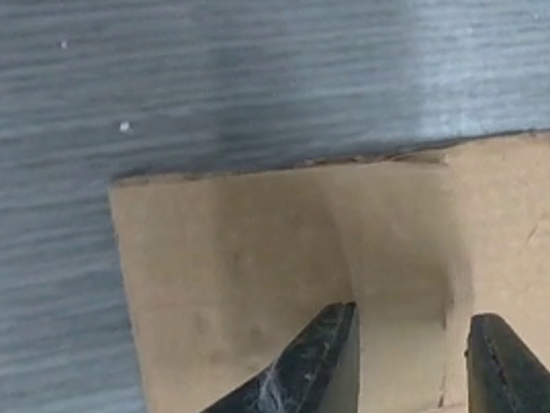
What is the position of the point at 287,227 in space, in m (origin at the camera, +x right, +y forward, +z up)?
(0.003, 0.146, -0.004)

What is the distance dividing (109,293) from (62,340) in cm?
1.2

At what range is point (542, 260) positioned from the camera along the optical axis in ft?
0.515

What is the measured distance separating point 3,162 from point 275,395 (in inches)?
2.44

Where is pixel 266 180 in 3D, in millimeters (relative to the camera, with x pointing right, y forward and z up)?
(-1, 142, 4)

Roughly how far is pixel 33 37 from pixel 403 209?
6.8 centimetres

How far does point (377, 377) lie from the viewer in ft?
0.528

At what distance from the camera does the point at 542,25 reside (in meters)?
0.138

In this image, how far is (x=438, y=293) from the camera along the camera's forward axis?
0.511 feet

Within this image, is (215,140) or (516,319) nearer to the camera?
(215,140)

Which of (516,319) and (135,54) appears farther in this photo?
(516,319)

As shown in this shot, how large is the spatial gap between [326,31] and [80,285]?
0.060 meters

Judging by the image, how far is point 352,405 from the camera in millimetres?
138

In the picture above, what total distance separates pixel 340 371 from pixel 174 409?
0.049m

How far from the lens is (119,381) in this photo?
6.00 inches

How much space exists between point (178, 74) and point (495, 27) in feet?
0.179

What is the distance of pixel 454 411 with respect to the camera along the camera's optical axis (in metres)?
0.168

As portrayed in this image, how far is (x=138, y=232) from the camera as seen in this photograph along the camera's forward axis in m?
0.142

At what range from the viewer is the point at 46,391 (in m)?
0.151

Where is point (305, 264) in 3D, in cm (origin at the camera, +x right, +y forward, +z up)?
(0.6, 14.9, -1.1)
